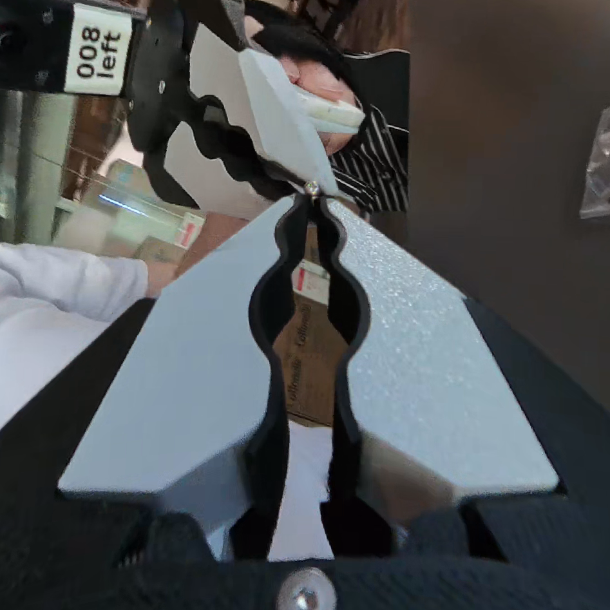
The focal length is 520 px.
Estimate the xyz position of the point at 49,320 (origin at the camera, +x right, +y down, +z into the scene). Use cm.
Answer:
(-15.9, 0.7, 33.1)

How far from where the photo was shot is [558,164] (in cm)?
17.7

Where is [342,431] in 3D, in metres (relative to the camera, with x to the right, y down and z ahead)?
(0.005, 0.017, 0.075)

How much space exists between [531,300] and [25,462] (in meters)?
0.148

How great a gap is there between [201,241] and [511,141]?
0.846 ft

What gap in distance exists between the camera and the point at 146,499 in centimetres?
6.7

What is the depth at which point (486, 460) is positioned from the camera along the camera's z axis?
7.0cm

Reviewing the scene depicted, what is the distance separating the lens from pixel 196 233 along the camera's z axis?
2916mm

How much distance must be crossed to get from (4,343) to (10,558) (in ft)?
0.905

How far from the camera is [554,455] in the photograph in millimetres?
70

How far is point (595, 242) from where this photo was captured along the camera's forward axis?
0.150 metres

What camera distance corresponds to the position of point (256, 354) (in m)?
0.085

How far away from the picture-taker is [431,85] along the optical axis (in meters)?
0.323

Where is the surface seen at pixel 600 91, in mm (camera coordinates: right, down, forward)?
(102, -74, 169)

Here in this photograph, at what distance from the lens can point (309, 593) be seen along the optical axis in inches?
2.22

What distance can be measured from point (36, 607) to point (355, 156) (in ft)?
5.572
